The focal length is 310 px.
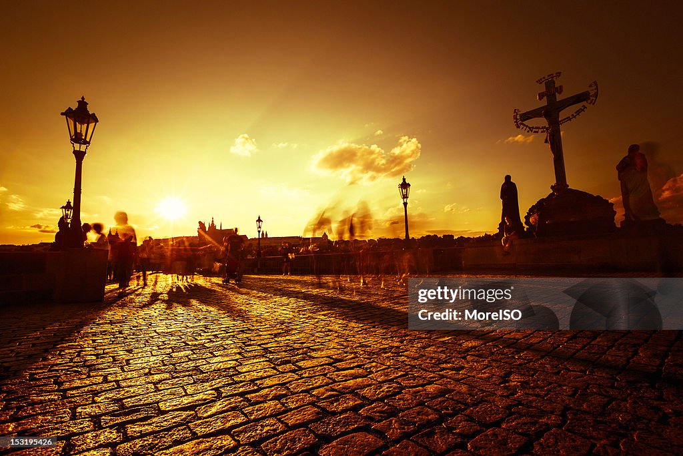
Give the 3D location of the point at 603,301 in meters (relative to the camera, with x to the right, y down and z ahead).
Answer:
(4.73, 1.32, 5.56)

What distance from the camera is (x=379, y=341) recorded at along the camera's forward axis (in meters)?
4.07

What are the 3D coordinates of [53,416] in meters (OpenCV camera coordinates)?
(-2.03, 1.32, 2.17)

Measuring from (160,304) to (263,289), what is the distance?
3.94 meters

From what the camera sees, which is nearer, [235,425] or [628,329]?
[235,425]

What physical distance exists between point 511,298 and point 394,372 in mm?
5421

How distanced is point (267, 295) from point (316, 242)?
40.7 feet

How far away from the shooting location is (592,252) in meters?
12.8

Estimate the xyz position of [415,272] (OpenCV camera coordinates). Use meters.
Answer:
(3.94, 2.33, 16.33)

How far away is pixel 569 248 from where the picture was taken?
13500 millimetres

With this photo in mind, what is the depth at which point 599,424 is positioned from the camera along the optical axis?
1.96 m

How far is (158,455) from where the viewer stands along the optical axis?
1.70 m

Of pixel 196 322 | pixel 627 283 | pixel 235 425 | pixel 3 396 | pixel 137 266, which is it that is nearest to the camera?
pixel 235 425

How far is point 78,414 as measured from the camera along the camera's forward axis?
2.20 m

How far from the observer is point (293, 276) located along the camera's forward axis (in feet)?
62.8

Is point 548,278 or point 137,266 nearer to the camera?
point 548,278

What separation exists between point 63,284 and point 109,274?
38.3ft

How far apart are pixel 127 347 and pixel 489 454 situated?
4158 millimetres

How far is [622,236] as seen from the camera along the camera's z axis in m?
12.0

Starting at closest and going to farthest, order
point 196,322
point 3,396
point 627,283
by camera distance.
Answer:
point 3,396, point 196,322, point 627,283

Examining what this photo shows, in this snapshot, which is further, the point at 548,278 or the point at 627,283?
the point at 548,278

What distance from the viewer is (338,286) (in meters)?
11.7

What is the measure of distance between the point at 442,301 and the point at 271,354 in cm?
517
